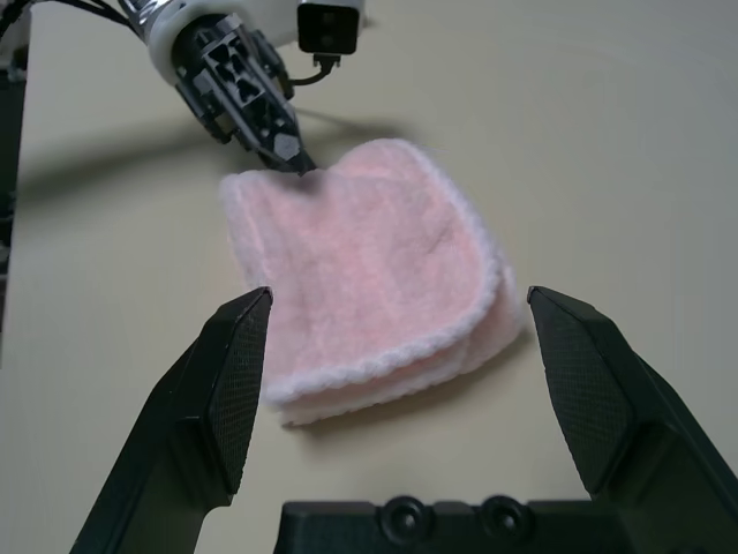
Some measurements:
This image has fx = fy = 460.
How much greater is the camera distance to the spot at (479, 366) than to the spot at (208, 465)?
~6.5 inches.
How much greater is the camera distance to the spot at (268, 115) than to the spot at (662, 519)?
~7.1 inches.
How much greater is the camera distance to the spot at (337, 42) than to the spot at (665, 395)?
~8.6 inches.
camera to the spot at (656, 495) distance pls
~3.0 inches.
